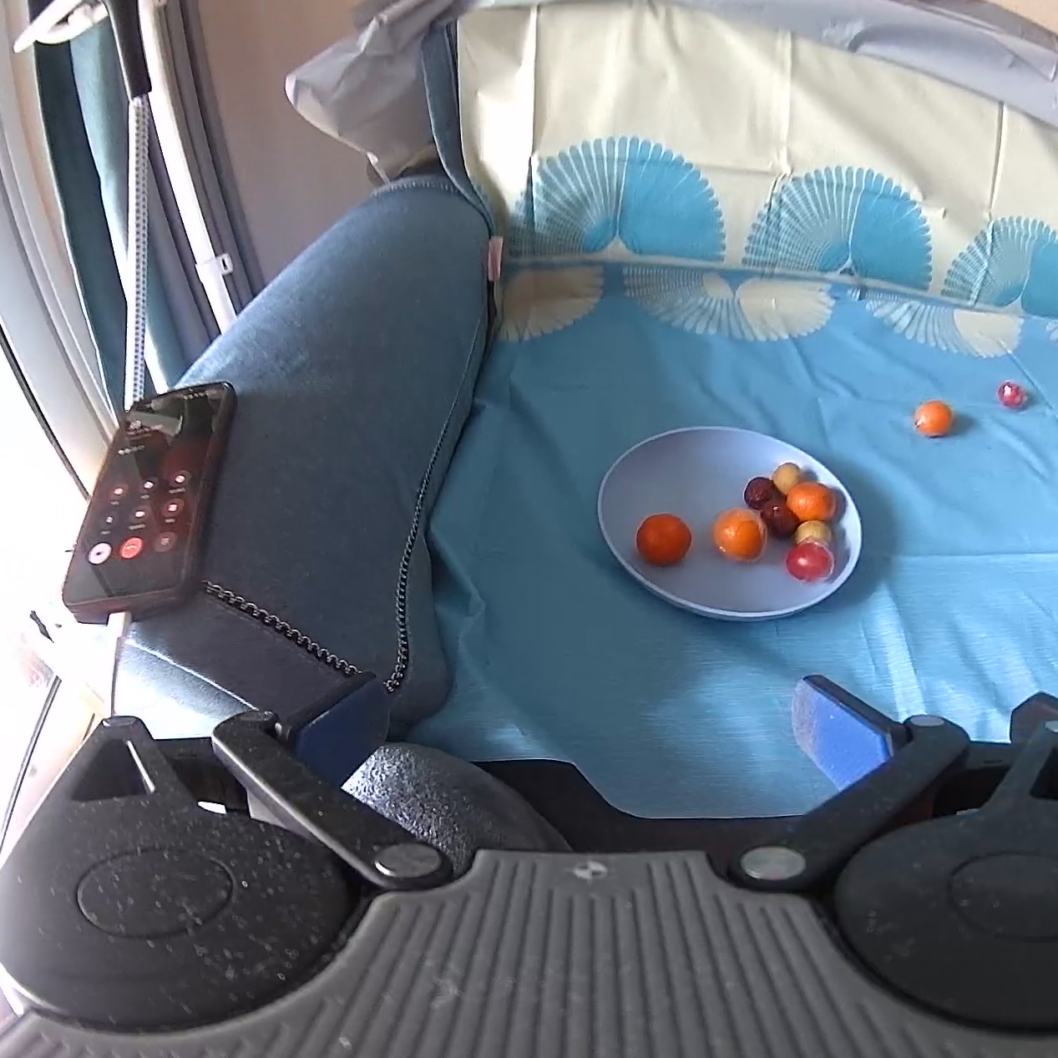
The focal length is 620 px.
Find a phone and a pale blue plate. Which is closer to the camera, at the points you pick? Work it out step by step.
Phone: at (141, 535), depth ≈ 23.5 cm
Pale blue plate: at (693, 475), depth ≈ 49.5 cm
Compare the depths: 23.5 < 49.5
Answer: phone
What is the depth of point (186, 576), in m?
0.23
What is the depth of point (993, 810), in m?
0.06
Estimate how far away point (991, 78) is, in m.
0.53
